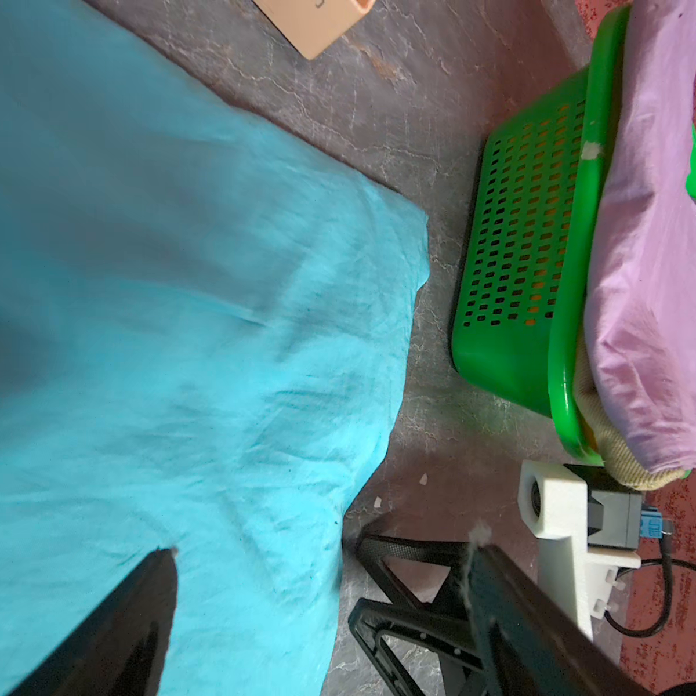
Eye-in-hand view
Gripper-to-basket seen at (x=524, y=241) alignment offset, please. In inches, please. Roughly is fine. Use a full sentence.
For a straight-on approach to the basket seen at (x=524, y=241), shift the end effector 5 in right and 1 in up.
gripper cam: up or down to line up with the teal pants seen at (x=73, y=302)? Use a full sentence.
In the camera picture, the vertical way to aim at the teal pants seen at (x=73, y=302) is up.
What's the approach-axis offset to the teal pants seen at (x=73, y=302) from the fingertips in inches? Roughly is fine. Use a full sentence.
The forward distance from the fingertips along the approach axis to the teal pants seen at (x=73, y=302) is 2 in.
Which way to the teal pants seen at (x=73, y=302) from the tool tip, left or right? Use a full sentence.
The teal pants seen at (x=73, y=302) are positioned to the gripper's left.
